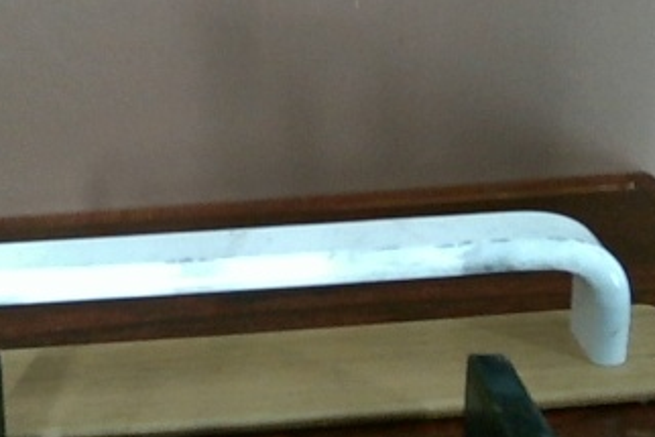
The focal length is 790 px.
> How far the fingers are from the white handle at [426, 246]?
That's about 5.1 centimeters.
